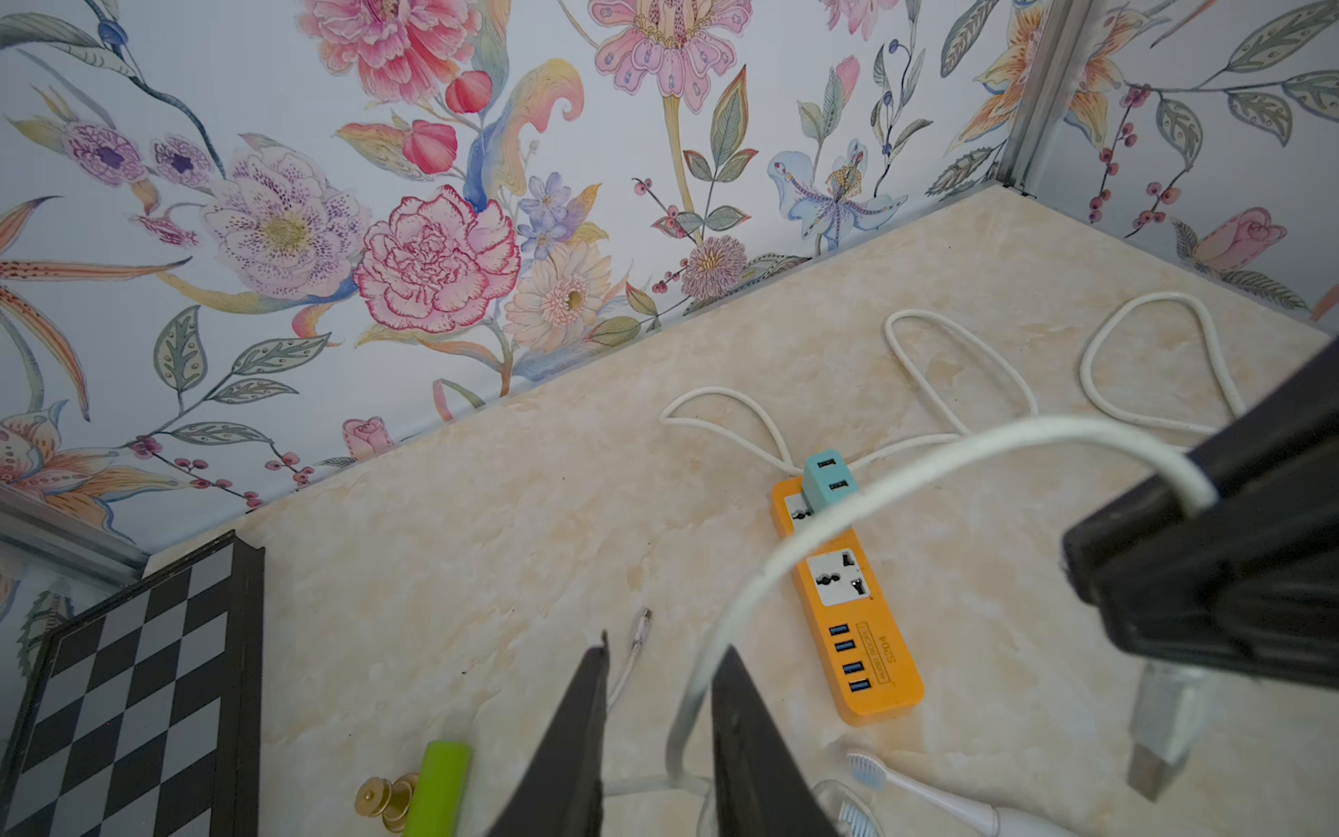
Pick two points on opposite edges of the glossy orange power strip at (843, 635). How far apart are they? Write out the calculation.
Real size ≈ 5.3 cm
Edge pixels: (817, 647), (891, 615)
Size in the image = √((891 - 817)² + (647 - 615)²) = 81 px
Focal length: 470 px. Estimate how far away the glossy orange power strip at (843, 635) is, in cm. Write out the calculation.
Depth = focal length × real size / size in the image = 470 × 5.3 / 81 = 30.8 cm
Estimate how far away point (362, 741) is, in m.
0.349
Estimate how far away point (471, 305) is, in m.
0.495
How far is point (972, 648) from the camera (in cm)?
31.8
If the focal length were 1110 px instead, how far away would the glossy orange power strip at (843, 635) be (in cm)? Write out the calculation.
Depth = focal length × real size / size in the image = 1110 × 5.3 / 81 = 72.6 cm
